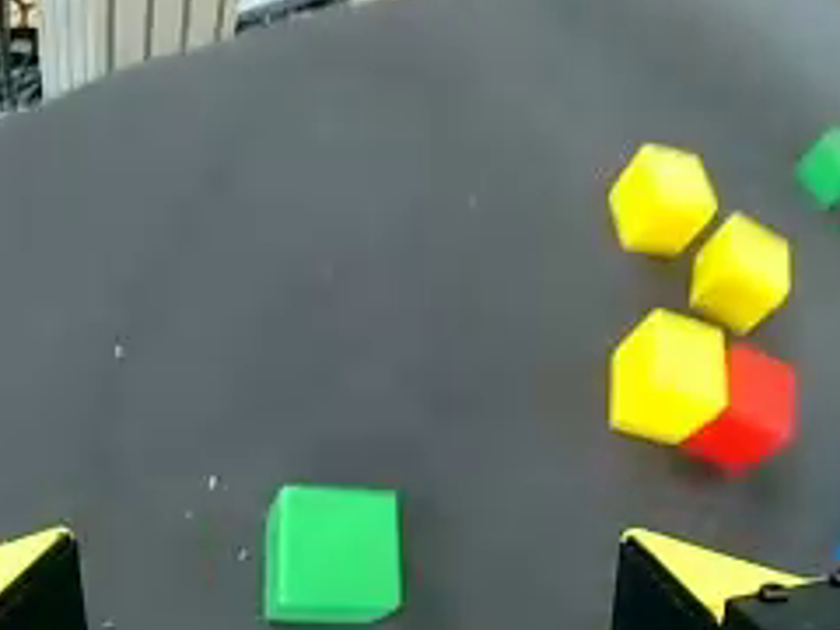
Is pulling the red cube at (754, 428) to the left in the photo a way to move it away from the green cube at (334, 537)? No
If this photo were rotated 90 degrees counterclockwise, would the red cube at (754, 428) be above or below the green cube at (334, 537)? Above
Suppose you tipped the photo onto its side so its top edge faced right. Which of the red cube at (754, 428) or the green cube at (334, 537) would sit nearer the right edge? The red cube
